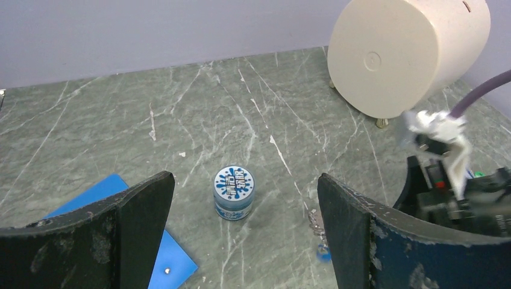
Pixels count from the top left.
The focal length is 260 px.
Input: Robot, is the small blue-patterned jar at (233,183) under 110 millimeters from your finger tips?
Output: Nope
